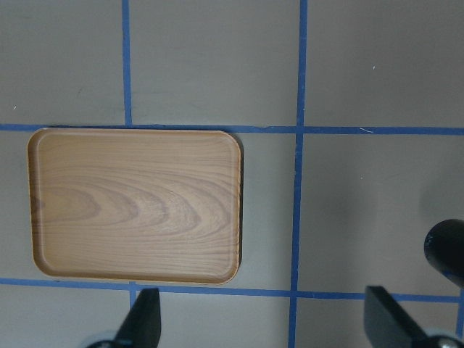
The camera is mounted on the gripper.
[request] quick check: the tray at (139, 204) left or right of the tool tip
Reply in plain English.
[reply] The side of the gripper that the tray at (139, 204) is on is the left.
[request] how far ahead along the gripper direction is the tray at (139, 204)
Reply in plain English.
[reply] Along the gripper's pointing direction, the tray at (139, 204) lies ahead of the fingertips by 33.4 cm.
